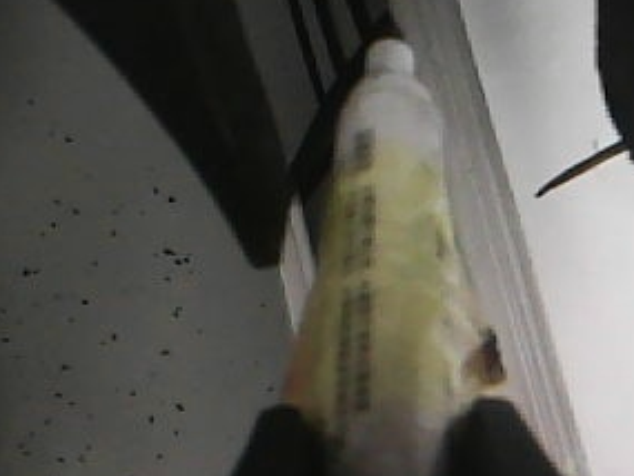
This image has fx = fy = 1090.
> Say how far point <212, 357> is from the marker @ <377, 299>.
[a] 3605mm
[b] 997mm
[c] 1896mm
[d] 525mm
[b] 997mm
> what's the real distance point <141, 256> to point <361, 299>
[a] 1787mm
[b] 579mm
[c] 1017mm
[c] 1017mm
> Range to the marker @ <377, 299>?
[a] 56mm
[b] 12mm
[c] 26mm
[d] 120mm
[d] 120mm
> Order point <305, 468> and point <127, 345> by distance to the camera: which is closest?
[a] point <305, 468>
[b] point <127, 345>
[a] point <305, 468>
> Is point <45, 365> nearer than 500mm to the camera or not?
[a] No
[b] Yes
[a] No
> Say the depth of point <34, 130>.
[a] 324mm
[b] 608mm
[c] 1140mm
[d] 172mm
[c] 1140mm
